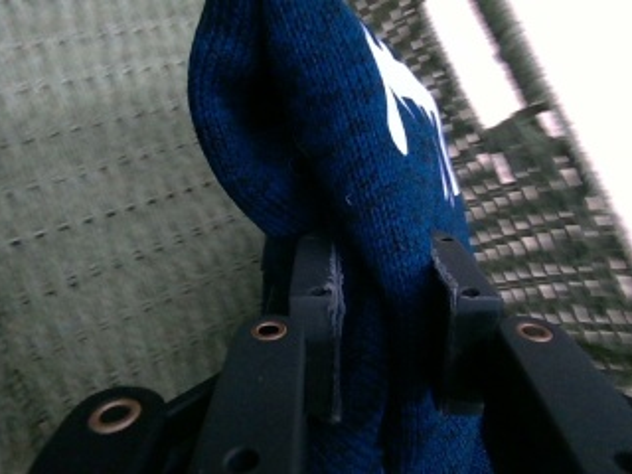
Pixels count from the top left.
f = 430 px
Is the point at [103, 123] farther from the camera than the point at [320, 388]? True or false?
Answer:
true
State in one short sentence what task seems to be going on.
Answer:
The gripper seems to be picking up or moving a blue knitted item.
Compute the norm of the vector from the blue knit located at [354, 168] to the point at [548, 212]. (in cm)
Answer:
17.0
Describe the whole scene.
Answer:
A black gripper holds a folded piece of dark blue knitted fabric with a white design on it. Behind it is a grey-green textile surface with rows of small dark marks, next to a coarser woven pattern. The upper right corner is very bright and white.
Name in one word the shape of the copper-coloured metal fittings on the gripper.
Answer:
Round
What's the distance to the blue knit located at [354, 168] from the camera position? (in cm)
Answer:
8.7
